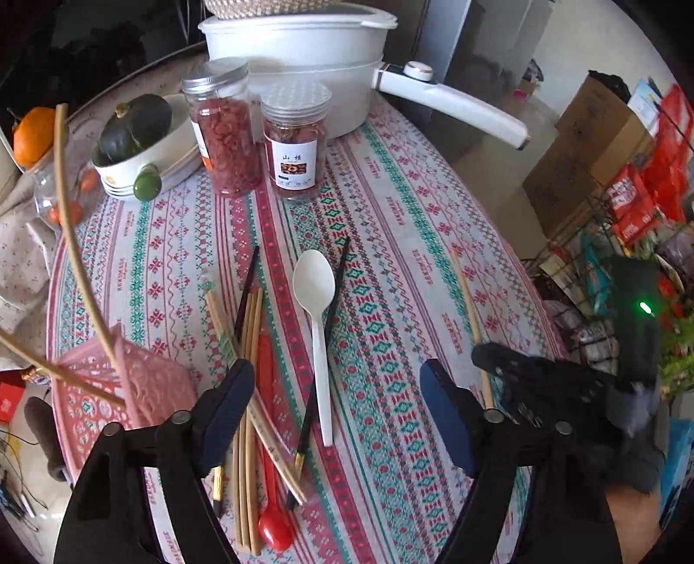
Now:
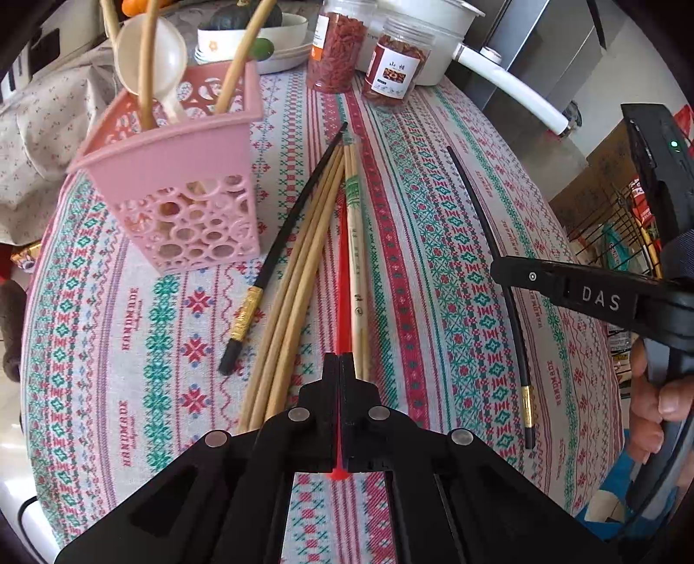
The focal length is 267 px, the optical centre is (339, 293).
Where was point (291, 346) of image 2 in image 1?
[252, 499]
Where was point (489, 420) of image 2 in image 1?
[420, 517]
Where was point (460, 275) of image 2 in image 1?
[385, 411]
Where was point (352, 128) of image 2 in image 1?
[265, 251]
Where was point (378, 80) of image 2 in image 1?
[279, 177]
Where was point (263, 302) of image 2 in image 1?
[226, 470]
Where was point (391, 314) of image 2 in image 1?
[320, 466]
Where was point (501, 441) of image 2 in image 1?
[435, 528]
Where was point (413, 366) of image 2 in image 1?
[344, 497]
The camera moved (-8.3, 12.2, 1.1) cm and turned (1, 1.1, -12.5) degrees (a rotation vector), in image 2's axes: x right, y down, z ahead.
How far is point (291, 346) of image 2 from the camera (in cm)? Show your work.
Match in image 1: (252, 499)
Lens distortion: too large to triangulate
Depth: about 14.3 cm
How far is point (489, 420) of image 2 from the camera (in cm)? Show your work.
Match in image 1: (420, 517)
Lens distortion: too large to triangulate
Depth: about 15.1 cm
